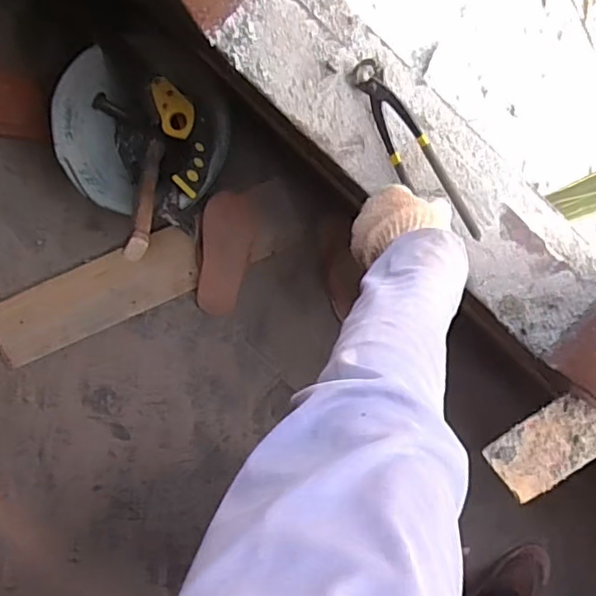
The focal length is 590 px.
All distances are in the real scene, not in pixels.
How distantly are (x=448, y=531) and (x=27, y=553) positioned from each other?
3.794 feet

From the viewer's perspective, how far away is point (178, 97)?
88.5cm

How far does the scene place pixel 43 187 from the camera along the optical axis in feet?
3.531

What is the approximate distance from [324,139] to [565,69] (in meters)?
1.463

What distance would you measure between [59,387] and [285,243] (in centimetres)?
51.2

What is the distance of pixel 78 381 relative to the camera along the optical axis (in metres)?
1.130

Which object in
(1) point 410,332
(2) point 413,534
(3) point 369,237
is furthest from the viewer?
(3) point 369,237

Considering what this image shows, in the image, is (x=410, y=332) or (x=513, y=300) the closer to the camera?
(x=410, y=332)

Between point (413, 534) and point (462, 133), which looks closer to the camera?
point (413, 534)

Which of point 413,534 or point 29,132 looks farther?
point 29,132

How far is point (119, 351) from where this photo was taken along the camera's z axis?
1.118 m

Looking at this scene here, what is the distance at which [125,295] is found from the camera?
1.098 metres

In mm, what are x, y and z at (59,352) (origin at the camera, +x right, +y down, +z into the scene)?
(-452, 103, 1138)

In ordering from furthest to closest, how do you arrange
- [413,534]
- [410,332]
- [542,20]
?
[542,20] → [410,332] → [413,534]

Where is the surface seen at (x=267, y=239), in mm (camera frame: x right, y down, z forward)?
(-55, -106, 1080)

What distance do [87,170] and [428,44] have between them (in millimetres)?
1173

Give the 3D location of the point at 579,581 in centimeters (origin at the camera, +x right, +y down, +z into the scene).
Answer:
(55.6, 56.1, 115.3)

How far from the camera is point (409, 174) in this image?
24.85 inches

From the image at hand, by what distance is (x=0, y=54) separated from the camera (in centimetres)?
98.4

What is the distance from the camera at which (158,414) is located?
115.1 centimetres

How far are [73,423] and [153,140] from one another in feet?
1.838

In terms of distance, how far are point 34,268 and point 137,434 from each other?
1.203ft

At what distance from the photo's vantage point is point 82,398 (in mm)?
1134
